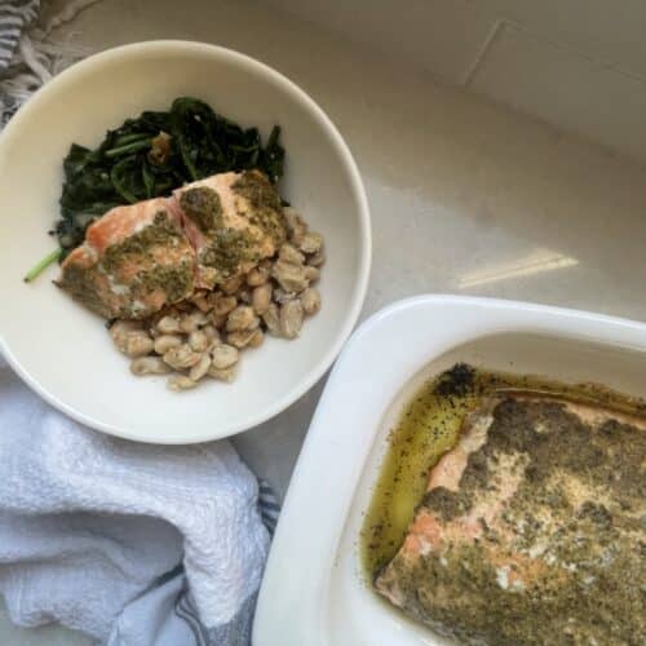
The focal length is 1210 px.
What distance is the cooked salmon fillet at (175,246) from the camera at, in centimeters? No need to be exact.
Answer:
61 centimeters.
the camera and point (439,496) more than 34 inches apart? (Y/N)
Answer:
N.
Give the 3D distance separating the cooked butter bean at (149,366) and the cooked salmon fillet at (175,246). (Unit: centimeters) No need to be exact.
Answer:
7 centimeters.
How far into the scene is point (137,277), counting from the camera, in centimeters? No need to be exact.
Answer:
61 centimeters.
